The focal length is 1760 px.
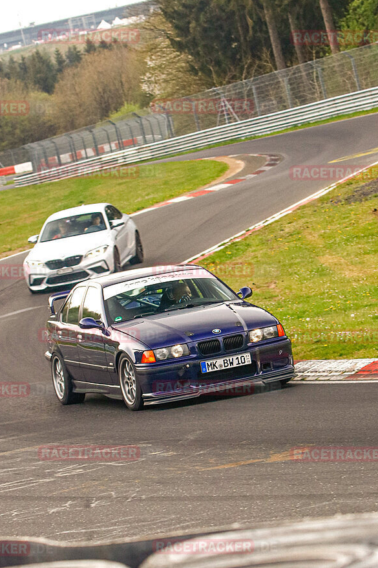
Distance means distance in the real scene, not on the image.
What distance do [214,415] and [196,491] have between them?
5.58 m

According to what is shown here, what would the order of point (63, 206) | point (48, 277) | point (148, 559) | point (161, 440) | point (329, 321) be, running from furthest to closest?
point (63, 206)
point (48, 277)
point (329, 321)
point (161, 440)
point (148, 559)

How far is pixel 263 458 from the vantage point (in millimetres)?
14016

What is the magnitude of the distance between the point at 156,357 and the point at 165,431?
2296 mm

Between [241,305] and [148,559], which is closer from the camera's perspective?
[148,559]

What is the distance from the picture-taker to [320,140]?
69121 mm

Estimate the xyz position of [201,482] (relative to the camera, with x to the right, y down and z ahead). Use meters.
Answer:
(0.10, 1.47, 13.02)

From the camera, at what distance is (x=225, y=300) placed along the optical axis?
22.1m

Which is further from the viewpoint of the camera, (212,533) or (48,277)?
(48,277)

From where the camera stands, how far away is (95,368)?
71.5 feet

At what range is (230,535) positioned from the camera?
20.8ft

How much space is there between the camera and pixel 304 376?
21.4 m

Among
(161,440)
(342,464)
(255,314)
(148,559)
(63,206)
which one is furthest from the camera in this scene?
(63,206)

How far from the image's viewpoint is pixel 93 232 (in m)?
39.1

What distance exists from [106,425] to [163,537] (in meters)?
12.5

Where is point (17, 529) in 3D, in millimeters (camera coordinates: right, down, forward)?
(-1166, 1663, 11955)

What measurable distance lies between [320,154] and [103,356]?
4115 cm

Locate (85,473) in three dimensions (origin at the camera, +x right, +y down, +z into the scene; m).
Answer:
(-0.87, 1.58, 14.76)

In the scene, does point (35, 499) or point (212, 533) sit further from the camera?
point (35, 499)

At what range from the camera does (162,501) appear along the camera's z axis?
12.4 metres

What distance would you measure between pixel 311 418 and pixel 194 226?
104 feet

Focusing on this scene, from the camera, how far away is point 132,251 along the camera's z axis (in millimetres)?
40491

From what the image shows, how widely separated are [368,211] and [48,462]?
83.0 feet
